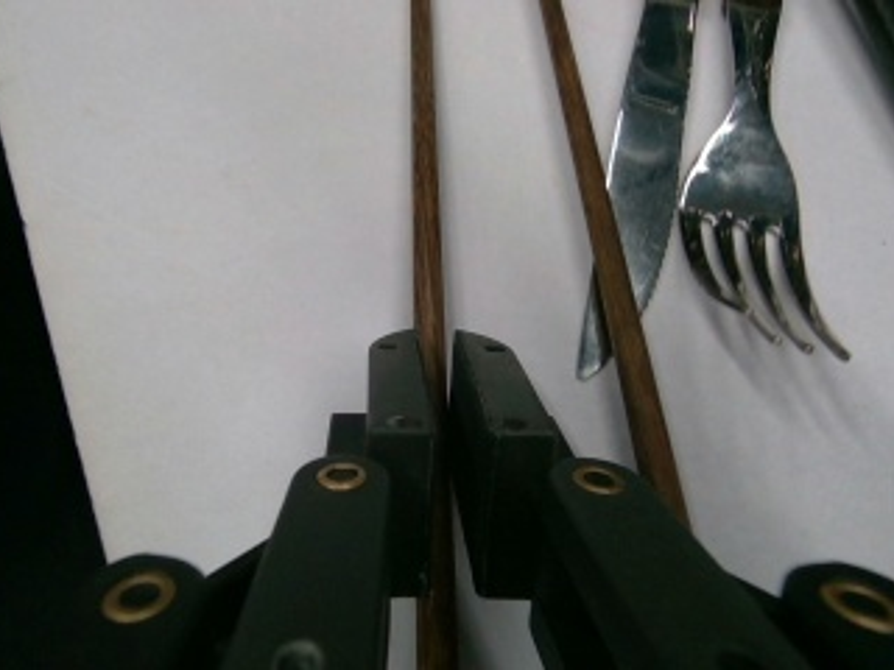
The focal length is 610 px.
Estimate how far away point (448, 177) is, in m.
0.14
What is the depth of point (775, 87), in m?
0.14
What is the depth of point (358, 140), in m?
0.15
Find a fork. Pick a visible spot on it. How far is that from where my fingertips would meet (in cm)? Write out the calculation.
Where the fingertips would meet: pixel (421, 370), depth ~ 11.2 cm
Fork: pixel (738, 202), depth ~ 12.6 cm
Forward = object depth - fingertip depth = 12.6 - 11.2 = 1.4 cm
Right of the fingertips ~ 6.8 cm
Down from the fingertips ~ -3.4 cm
Straight-line distance = sqrt(forward**2 + right**2 + down**2) = sqrt(1.4**2 + 6.8**2 + (-3.4)**2) = 7.7 cm
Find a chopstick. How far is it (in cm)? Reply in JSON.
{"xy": [635, 369], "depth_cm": 11.2}
